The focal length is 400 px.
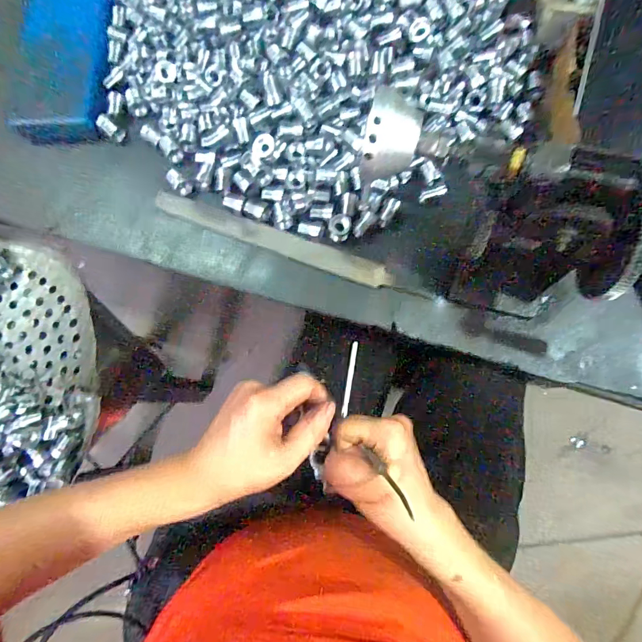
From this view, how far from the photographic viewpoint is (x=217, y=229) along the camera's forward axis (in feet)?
1.364

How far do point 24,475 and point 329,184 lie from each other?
417 millimetres

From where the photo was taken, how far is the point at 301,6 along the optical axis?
433 mm

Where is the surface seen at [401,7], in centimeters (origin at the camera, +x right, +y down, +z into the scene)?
(8.7, -34.1, 43.4)

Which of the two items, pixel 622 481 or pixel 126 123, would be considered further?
pixel 622 481

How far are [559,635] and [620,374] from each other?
9.01 inches

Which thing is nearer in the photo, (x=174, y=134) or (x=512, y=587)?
(x=512, y=587)

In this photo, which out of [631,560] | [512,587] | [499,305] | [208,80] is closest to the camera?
[512,587]

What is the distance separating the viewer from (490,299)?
388 millimetres

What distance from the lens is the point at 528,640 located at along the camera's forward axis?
294 mm

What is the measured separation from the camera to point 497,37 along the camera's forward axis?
0.427 metres

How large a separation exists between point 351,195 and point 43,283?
1.225 feet

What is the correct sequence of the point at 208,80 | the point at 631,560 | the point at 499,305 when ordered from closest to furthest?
the point at 499,305
the point at 208,80
the point at 631,560

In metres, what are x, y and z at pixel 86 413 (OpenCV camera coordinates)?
(-0.239, 0.094, 0.408)

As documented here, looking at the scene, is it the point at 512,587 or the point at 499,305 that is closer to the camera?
the point at 512,587

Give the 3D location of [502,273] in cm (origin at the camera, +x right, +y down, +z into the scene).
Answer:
(17.6, -4.6, 38.8)

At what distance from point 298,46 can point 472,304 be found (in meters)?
0.326

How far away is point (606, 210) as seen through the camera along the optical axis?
36.4 centimetres

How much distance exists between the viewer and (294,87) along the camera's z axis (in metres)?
0.401

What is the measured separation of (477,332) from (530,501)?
86.5 centimetres

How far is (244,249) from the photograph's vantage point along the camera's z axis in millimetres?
411

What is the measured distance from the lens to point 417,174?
0.409 meters

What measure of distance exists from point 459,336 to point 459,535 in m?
0.175
